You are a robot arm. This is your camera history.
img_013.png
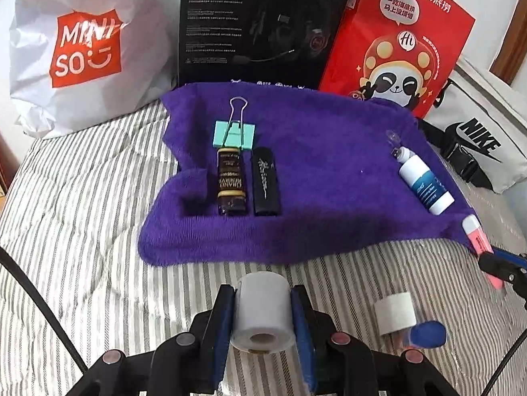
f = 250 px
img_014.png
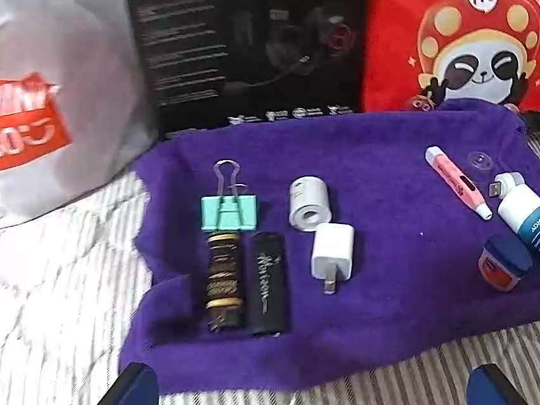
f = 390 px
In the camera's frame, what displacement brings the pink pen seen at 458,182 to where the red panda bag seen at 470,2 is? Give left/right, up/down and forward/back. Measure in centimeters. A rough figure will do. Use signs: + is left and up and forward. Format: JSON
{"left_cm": -2, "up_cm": 17, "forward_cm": -3}
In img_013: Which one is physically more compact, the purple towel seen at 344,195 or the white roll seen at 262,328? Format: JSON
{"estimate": "white roll"}
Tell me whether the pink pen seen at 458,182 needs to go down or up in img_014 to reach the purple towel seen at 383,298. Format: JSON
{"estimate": "down"}
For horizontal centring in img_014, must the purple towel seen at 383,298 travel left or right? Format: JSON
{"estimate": "left"}
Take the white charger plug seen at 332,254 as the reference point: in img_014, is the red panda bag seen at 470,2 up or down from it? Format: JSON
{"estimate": "up"}
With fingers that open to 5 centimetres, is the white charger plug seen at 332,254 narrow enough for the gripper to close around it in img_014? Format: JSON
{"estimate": true}
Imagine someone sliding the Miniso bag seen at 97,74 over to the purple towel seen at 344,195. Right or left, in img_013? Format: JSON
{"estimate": "right"}
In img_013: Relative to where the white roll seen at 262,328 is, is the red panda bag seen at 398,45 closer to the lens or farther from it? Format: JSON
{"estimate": "farther"}
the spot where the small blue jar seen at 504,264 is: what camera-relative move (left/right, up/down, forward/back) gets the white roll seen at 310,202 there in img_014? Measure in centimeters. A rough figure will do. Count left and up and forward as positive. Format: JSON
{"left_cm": -13, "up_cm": -4, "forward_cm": -4}
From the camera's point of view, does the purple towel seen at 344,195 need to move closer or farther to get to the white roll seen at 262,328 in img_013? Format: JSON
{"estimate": "closer"}
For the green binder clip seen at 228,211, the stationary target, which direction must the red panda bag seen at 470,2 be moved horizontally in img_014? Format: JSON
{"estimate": "left"}
